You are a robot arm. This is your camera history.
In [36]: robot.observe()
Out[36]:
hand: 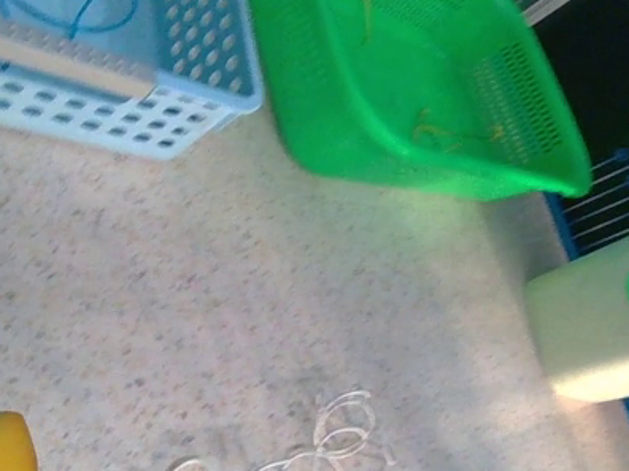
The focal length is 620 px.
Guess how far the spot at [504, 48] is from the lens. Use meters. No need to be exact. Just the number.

0.68

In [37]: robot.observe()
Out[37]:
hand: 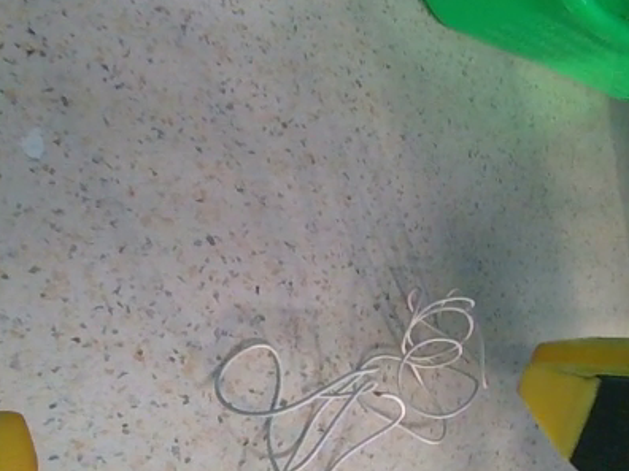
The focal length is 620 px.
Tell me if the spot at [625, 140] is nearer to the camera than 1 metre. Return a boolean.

True

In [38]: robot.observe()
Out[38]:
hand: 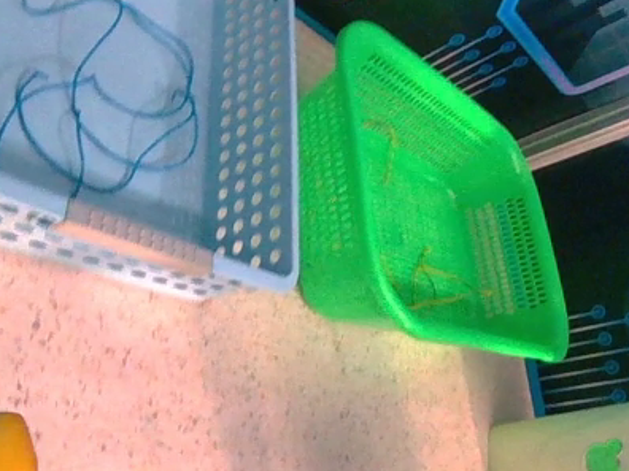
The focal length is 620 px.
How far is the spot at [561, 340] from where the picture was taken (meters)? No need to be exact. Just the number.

0.64

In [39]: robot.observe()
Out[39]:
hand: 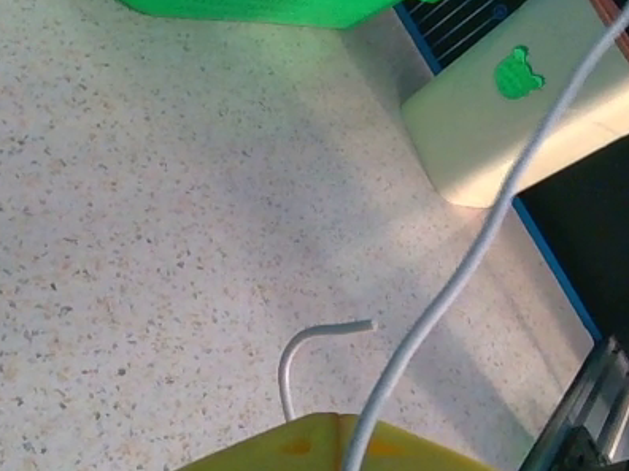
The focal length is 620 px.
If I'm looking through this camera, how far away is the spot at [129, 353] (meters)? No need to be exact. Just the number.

0.29

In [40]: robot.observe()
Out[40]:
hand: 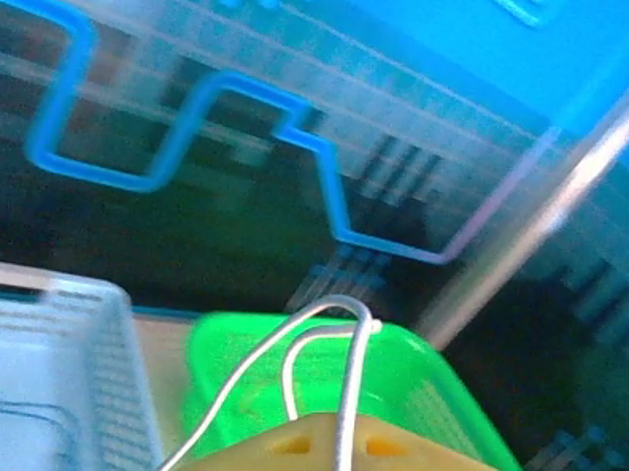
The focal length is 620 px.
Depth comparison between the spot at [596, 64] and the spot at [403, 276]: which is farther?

spot at [403, 276]

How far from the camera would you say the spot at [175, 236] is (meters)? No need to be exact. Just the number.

0.68

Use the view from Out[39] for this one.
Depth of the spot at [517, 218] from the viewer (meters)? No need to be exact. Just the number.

0.70

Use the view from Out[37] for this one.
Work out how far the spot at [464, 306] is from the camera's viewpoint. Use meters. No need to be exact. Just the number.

0.35

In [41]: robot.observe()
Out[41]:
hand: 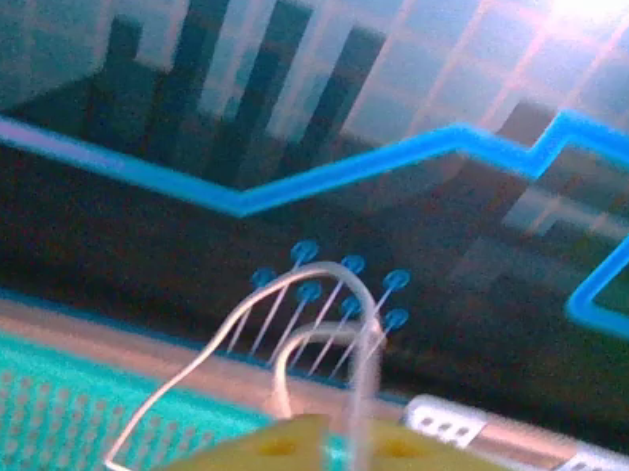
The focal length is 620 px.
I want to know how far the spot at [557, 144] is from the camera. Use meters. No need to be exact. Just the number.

0.38

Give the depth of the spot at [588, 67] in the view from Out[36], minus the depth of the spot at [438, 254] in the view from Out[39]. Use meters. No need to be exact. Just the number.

0.27

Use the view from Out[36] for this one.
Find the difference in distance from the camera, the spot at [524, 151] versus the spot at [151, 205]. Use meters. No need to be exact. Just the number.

0.30

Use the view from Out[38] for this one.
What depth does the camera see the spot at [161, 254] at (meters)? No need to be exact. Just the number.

0.29

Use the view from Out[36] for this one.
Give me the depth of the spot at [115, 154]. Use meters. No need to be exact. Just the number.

0.35

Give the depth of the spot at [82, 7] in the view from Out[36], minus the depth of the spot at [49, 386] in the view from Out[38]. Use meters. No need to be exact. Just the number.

0.05

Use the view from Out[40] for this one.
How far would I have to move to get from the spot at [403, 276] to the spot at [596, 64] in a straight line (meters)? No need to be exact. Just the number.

0.39

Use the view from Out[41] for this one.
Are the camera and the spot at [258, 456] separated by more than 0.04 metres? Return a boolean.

True

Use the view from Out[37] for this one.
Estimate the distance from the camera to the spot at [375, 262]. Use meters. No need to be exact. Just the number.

0.31

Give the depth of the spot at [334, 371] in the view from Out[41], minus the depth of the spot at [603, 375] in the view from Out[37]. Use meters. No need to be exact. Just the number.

0.30

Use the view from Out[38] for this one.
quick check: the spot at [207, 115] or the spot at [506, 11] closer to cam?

spot at [207, 115]

